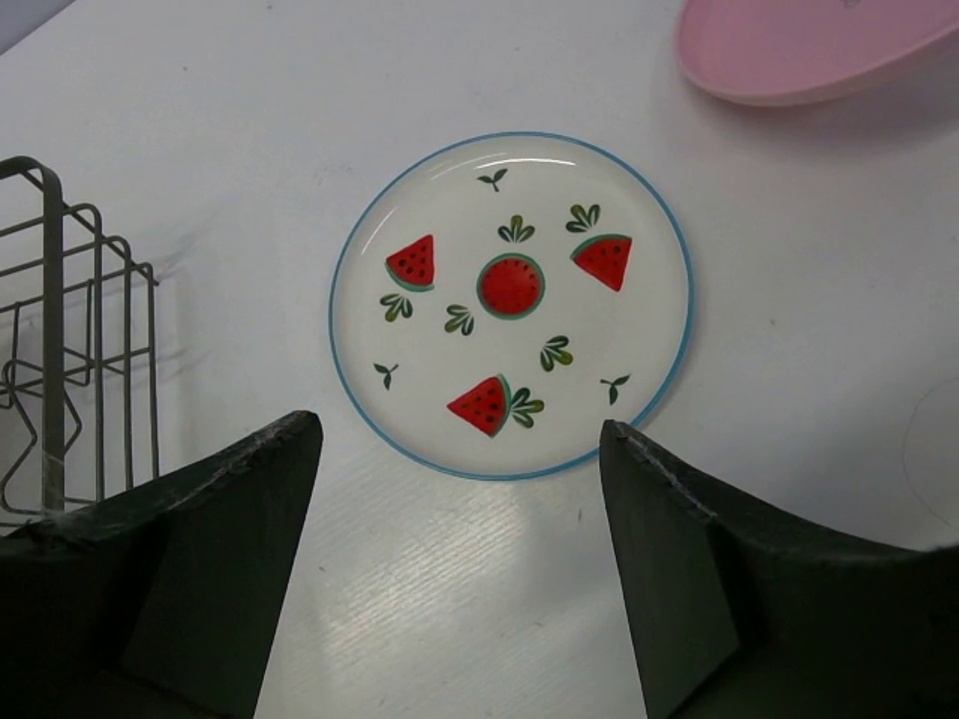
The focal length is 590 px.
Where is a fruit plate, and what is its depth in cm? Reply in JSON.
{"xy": [511, 295], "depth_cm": 34.0}
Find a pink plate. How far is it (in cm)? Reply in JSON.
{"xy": [746, 51], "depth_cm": 35.2}
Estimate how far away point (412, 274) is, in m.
0.36
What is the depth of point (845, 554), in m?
0.06
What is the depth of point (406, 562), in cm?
32.1
